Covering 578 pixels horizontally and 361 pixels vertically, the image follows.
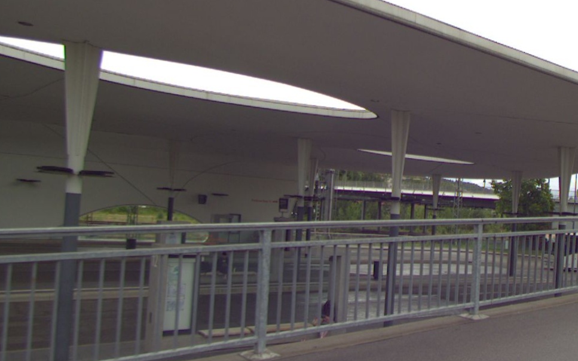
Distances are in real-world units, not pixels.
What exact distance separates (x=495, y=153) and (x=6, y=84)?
21.1 m

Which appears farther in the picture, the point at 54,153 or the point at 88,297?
the point at 54,153

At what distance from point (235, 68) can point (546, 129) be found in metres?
11.4

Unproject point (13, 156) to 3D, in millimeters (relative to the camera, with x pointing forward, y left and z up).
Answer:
(42133, 17376, 1441)

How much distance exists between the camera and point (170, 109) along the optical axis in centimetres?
2511

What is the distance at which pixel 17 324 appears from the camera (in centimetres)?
1787

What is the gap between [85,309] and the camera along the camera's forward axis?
20.3m

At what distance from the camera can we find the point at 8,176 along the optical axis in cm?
4207

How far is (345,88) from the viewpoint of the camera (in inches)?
640

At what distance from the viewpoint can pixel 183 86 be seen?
78.6ft

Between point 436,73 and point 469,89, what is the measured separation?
5.11 feet

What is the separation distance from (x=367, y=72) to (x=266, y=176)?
36.7 metres

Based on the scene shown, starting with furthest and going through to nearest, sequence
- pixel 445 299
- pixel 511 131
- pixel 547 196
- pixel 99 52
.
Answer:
pixel 547 196 → pixel 445 299 → pixel 511 131 → pixel 99 52

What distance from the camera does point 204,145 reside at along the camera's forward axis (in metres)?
40.5

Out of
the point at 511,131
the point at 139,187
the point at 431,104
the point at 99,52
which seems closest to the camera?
the point at 99,52

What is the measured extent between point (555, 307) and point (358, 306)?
9.02 meters

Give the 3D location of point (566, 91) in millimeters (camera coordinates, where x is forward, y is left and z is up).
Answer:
(16023, -7923, 2474)

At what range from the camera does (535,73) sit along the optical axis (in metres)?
14.8

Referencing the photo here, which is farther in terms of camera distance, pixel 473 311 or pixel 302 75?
pixel 473 311

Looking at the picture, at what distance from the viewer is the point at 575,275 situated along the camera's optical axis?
6827mm

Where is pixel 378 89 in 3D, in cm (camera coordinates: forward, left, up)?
(1597, -243, 237)

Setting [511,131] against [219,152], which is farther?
[219,152]

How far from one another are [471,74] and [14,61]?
14.1 m
